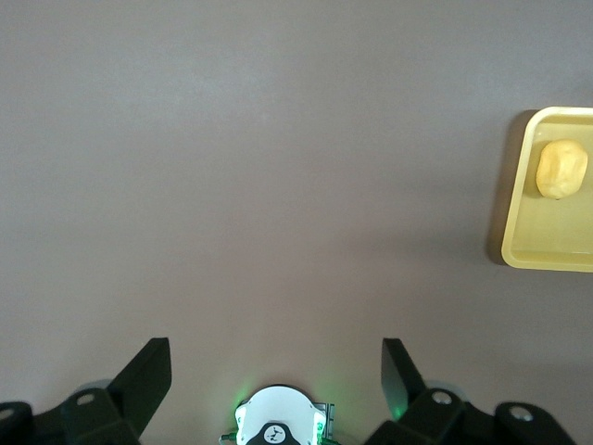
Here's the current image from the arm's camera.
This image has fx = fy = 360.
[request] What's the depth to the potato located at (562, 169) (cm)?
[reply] 54.8 cm.
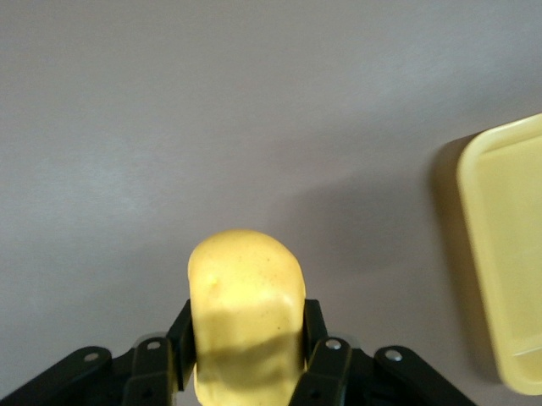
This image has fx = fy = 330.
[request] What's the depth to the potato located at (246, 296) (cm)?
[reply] 13.4 cm.
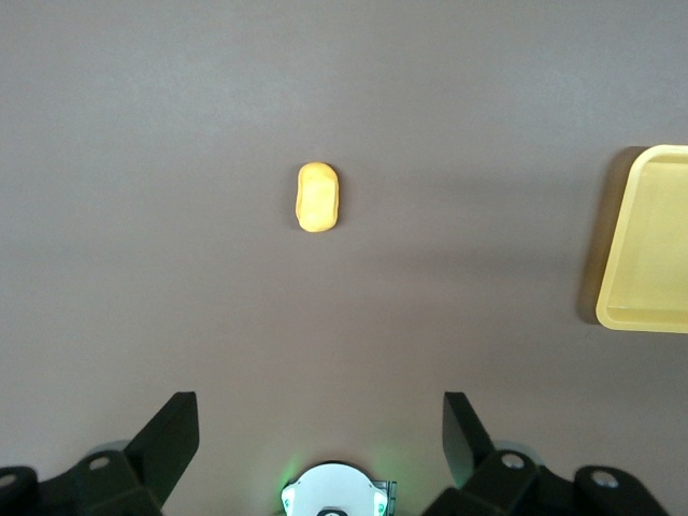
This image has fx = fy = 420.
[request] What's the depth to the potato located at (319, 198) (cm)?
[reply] 54.0 cm.
